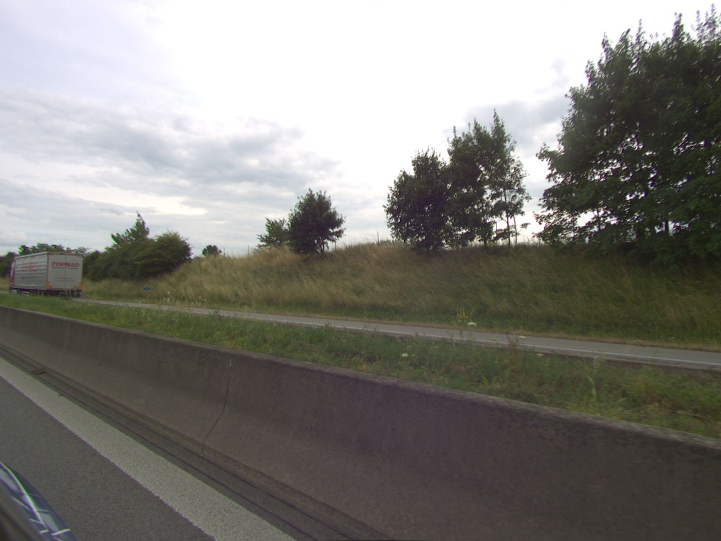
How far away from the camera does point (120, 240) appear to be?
70.0 meters

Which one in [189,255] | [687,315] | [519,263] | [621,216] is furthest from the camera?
[189,255]

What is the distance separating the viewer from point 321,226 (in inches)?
1386

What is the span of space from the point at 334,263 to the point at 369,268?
5.16 m

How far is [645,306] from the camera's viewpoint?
1649 cm

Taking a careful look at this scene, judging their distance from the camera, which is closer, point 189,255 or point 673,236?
point 673,236

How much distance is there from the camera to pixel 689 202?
16553 millimetres

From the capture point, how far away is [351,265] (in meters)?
32.5

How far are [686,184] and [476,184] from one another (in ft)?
33.9

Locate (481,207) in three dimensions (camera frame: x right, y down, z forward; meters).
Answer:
(7.02, -3.52, 25.65)

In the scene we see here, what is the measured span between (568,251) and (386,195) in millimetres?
11066

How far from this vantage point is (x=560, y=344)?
12.6 metres

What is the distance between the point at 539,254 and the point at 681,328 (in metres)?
9.42

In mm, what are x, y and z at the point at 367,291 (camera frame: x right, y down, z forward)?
(474, 1231, 27404)

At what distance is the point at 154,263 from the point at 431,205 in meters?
38.8

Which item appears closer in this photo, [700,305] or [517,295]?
[700,305]

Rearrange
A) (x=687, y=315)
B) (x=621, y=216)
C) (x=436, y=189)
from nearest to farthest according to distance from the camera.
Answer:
(x=687, y=315), (x=621, y=216), (x=436, y=189)

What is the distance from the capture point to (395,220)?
28.4 m

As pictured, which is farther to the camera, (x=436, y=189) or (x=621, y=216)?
(x=436, y=189)

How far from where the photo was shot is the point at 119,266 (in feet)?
203

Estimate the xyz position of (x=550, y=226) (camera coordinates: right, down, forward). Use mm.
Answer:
(9144, -2046, 21175)

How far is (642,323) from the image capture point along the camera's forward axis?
15.9 metres

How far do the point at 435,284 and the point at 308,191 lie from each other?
1486 centimetres
